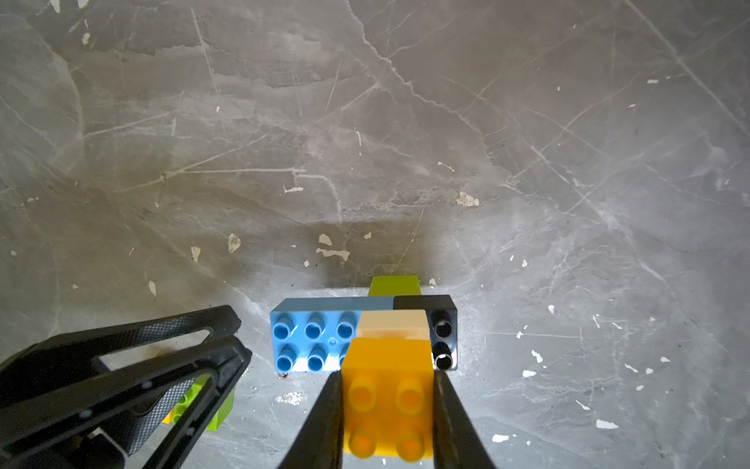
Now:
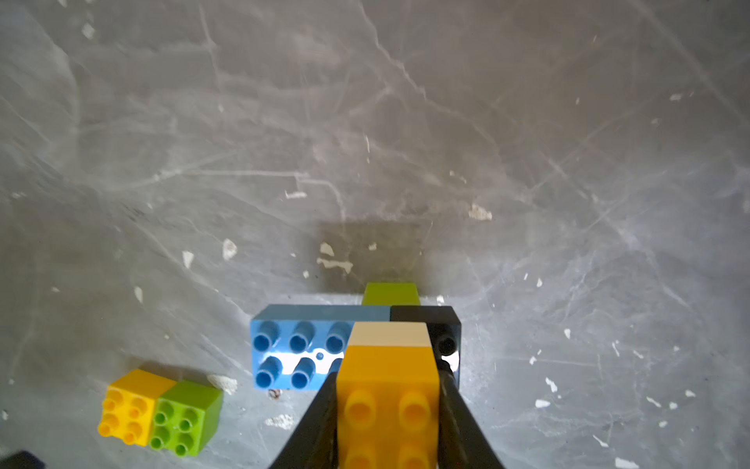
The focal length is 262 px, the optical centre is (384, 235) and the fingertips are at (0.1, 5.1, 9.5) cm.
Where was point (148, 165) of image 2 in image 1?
[152, 166]
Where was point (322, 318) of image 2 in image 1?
[332, 309]
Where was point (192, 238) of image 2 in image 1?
[199, 234]
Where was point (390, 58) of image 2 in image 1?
[378, 54]
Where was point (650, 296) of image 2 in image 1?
[628, 272]
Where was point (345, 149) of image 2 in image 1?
[338, 144]
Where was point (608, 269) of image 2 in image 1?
[588, 248]
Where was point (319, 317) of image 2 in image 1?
[330, 308]
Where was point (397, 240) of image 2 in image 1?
[390, 228]
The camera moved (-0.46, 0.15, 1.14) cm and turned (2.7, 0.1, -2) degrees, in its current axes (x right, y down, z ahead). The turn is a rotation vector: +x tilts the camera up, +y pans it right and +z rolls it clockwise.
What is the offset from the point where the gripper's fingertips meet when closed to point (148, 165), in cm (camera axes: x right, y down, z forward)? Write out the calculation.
Match in image 1: (152, 166)
Lens distortion: small
Corrected for the turn = (152, 166) rotated by (-2.7, -0.1, 2) degrees = (156, 171)
Shift in x = 156 - 148 = 8 px, too small to triangulate
Estimated depth: about 17.8 cm
Right of the camera: about -16.2 cm
Down from the camera: about -4.5 cm
From the fingertips = (right, down, depth) - fingertips = (-16.2, -4.5, 17.8) - (0.1, 5.1, 9.5) = (-16.3, -9.6, 8.3) cm
Is that point where the fingertips would close? no
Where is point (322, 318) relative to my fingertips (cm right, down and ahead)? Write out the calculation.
Match in image 1: (332, 309)
Lens distortion: small
Corrected for the turn = (332, 309) rotated by (-2.7, -0.1, 2) degrees = (328, 321)
Shift in x = 328 - 322 = 6 px, too small to triangulate
Estimated depth: about 12.5 cm
Right of the camera: about -3.0 cm
Down from the camera: about 3.7 cm
From the fingertips = (right, down, depth) - fingertips = (-3.0, 3.7, 12.5) - (0.1, 5.1, 9.5) = (-3.1, -1.4, 3.0) cm
Is that point where the fingertips would close? no
